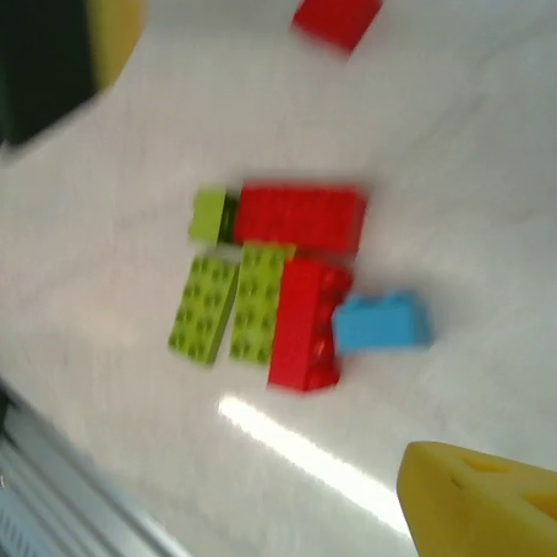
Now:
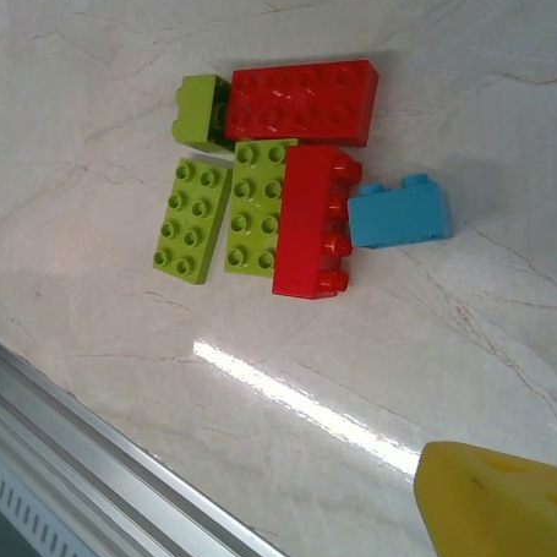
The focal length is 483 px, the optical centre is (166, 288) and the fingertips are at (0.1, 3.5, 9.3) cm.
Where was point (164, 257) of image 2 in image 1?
[178, 340]
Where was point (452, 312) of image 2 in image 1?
[431, 415]
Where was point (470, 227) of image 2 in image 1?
[446, 340]
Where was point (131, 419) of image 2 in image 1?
[142, 485]
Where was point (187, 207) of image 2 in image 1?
[199, 297]
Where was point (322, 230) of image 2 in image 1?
[312, 334]
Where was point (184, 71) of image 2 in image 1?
[202, 177]
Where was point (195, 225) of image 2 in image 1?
[205, 314]
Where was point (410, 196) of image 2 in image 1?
[386, 313]
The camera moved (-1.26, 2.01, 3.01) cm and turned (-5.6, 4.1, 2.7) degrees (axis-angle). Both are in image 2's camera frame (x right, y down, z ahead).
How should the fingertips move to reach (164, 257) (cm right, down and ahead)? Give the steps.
Match in image 1: (178, 340)
Lens distortion: small
With the camera's turn undone = (178, 340) rotated by (5.6, -4.1, -2.7) degrees = (145, 293)
Shift in y = 293 - 257 = 36 px
Pixels from centre = 293 - 288 = 5 px
Depth = (focal length * move down - pixels from centre * move ahead) / shift = (483 * 2.01 - 5 * 3.01) / 36 = (970.83 - 15.05) / 36 = 955.78 / 36 = 26.5 cm
Right of the camera = (x - centre x) * depth / focal length = (164 - 166) * 26.5 / 483 = -0.1 cm
Down from the camera = (y - centre y) * depth / focal length = (257 - 288) * 26.5 / 483 = -1.7 cm
Offset = (right, down, depth) - fingertips = (-0.1, -1.7, 26.5) - (0.1, 3.5, 9.3) = (-0.2, -5.2, 17.2) cm
Would closing now pinch that exact spot? no
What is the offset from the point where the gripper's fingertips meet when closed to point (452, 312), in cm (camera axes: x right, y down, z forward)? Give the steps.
Match in image 1: (431, 415)
Lens distortion: small
With the camera's turn undone = (431, 415) rotated by (5.6, -4.1, -2.7) degrees = (387, 351)
Shift in x = 387 - 452 = -65 px
Pixels from centre = 387 - 166 = 221 px
Depth = (focal length * move right - pixels from centre * move ahead) / shift = (483 * (-1.26) - 221 * 3.01) / (-65) = (-608.58 - 665.21) / (-65) = -1273.79 / (-65) = 19.6 cm
Right of the camera ~ 11.8 cm
Down from the camera ~ 1.0 cm
Offset = (right, down, depth) - fingertips = (11.8, 1.0, 19.6) - (0.1, 3.5, 9.3) = (11.7, -2.5, 10.3) cm
Would closing now pinch that exact spot? no
